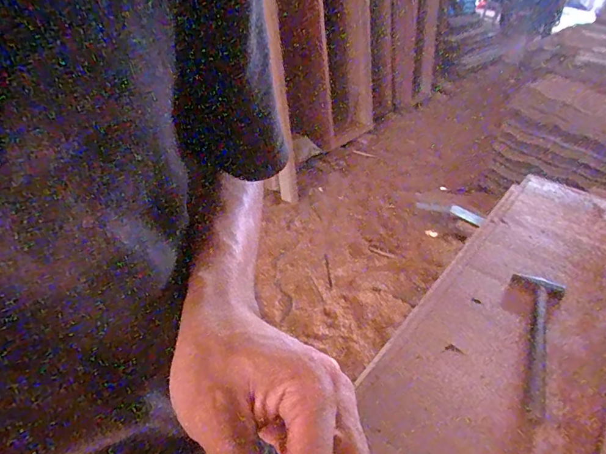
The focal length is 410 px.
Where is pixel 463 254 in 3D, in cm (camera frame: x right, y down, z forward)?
(39.2, 6.8, 96.5)

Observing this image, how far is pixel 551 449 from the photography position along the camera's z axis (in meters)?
0.514

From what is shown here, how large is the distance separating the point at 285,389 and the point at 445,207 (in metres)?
2.428

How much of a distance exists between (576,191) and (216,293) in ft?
4.258

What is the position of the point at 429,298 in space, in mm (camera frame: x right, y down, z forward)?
(248, 140, 775)

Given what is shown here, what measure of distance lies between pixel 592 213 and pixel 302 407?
46.04 inches

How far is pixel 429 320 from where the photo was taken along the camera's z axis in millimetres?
719

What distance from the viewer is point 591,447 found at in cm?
51.2

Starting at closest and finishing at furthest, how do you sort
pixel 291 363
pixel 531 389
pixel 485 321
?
pixel 291 363 < pixel 531 389 < pixel 485 321

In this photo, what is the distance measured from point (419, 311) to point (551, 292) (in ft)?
0.853

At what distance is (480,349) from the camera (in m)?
0.653

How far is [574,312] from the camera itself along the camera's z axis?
721 mm

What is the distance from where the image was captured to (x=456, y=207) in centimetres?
230.5

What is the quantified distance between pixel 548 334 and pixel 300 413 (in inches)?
26.97

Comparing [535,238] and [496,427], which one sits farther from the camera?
[535,238]

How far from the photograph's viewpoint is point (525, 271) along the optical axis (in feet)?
2.720

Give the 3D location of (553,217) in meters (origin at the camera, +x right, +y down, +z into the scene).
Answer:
(0.665, -0.025, 1.028)

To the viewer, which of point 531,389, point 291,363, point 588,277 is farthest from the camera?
point 588,277

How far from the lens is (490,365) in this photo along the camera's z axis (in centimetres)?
62.0

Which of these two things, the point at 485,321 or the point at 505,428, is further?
the point at 485,321

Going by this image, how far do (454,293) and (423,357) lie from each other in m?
0.192

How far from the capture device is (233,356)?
186mm

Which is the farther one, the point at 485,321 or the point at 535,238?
the point at 535,238
